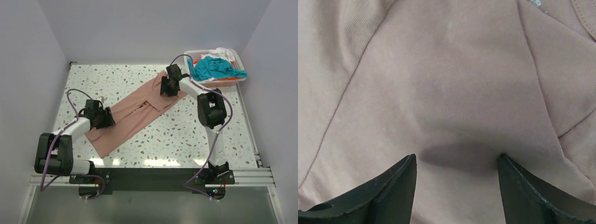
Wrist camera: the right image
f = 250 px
the cloth seen at [454, 83] camera range - 14 cm
camera range to the spot at pixel [402, 2] - 14 cm
est. distance the cloth seen at [454, 83] to the spot at pixel [344, 110] - 8 cm
more distant: the spot at pixel [344, 110] or the spot at pixel [522, 107] - the spot at pixel [344, 110]
